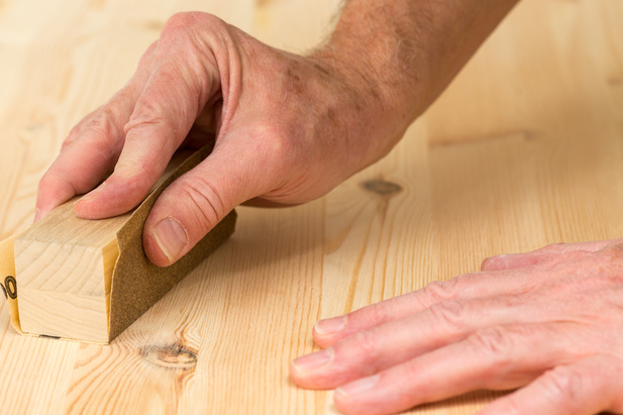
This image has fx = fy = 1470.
### Tell me how far it is between the wooden sanding block near column 92, row 268 and the spot at column 469, row 244. Roughly is fine.
19 centimeters

### Tell me how far into the scene the spot at column 472, row 243 sits, measured from the camera. Roughly is fine.
68 centimeters

### Can you measure the spot at column 255, row 117 to the spot at column 364, row 246? Roughly is fine.
9 centimeters

### How far off is the wooden sanding block near column 92, row 268 from whoever took this picture? Roughly is fine.
60 centimeters

### Check whether the distance from the camera to the spot at column 469, row 244 is below 100 centimeters.
Yes

### What's the camera depth reading for the spot at column 255, row 117? Roughly is fine.
64 centimeters

### Quick one: depth of the spot at column 364, row 246? Roughly is fine.
68 centimeters

